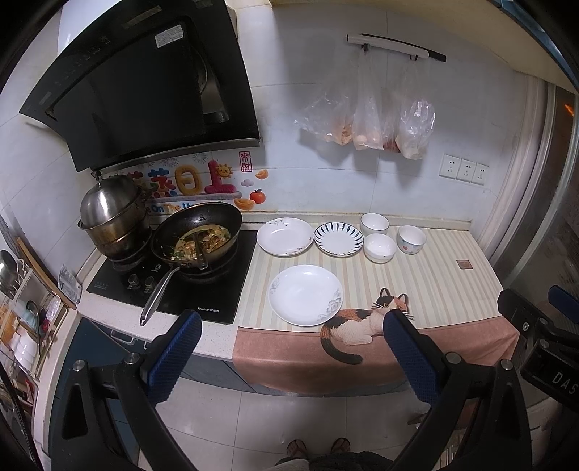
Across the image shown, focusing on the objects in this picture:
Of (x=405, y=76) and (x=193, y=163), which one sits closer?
(x=405, y=76)

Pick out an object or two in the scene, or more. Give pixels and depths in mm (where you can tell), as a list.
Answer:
- dish rack [22, 319]
- blue-striped plate [338, 239]: 816 mm
- steel steamer pot [112, 217]: 575 mm
- striped cloth [434, 275]: 661 mm
- white plate [285, 236]: 840 mm

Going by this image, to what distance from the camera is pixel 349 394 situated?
3.115 feet

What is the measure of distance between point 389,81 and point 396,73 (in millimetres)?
38

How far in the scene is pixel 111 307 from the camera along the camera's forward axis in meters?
0.58

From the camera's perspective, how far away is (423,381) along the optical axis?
0.07m

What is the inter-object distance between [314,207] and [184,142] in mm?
541

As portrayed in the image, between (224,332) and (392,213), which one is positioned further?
(392,213)

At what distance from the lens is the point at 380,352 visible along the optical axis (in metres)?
0.49

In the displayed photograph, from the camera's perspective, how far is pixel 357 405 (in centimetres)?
95.5

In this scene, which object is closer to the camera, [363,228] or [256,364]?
[256,364]

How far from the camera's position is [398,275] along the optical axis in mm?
677

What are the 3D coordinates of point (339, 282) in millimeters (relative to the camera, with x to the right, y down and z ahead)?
(140, 106, 631)

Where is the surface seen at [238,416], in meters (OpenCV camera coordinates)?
(-0.291, 0.933, 0.926)

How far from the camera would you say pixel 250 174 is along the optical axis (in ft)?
2.56

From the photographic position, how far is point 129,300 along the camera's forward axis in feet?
1.99

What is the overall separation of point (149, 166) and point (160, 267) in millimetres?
432

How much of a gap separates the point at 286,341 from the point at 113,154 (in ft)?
2.56
